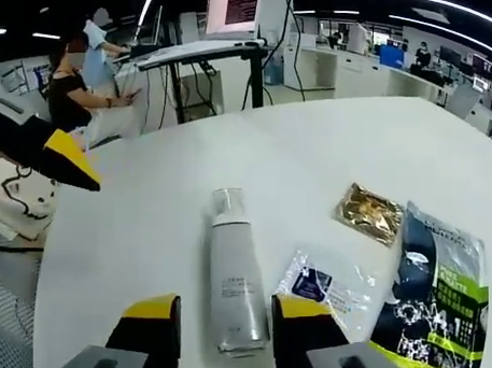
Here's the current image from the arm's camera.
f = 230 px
Let me know whether the white squeeze tube located at (x=237, y=298) exceeds 59 millimetres in width. (yes/no)
No.
